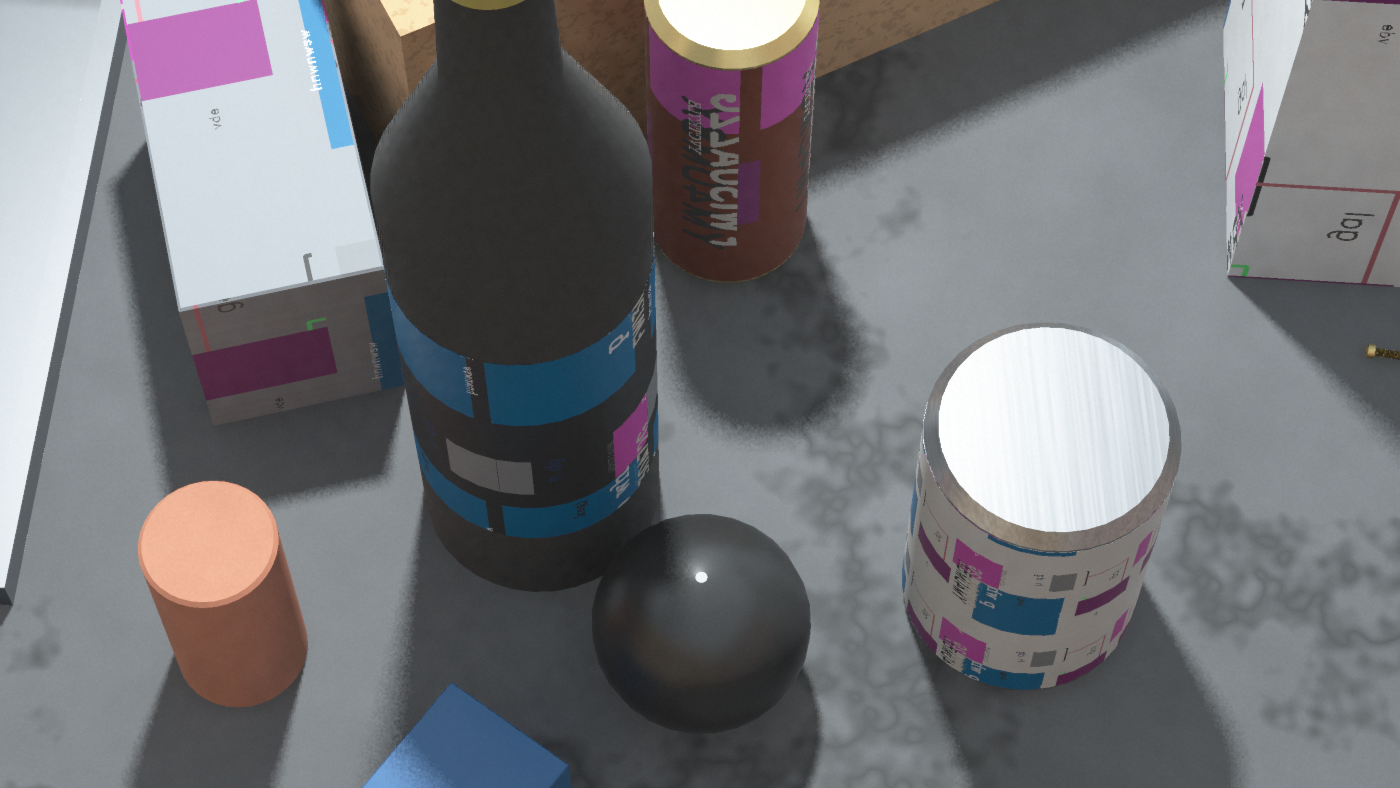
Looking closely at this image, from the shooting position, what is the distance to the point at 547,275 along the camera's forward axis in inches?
30.96

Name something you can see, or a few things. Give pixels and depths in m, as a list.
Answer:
- can [730, 131]: 0.921 m

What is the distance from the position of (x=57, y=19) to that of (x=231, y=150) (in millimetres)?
148

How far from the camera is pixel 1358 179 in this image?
0.950 m

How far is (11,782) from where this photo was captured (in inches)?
36.33

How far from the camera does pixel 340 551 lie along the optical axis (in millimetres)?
960

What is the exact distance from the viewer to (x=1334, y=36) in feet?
2.897

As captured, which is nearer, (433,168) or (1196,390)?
(433,168)

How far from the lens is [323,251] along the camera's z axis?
923 mm

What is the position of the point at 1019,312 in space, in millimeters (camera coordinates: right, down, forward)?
(107, -27, 1002)

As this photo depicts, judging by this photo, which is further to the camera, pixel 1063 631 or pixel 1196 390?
pixel 1196 390

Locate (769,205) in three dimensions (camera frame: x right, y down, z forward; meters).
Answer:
(0.022, -0.061, 0.966)

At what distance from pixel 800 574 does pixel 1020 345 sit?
0.128 metres

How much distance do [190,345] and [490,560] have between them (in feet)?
0.377

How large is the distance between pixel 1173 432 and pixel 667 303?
0.210m

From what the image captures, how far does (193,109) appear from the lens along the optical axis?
3.110 ft

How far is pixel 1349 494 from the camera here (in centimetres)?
97.0
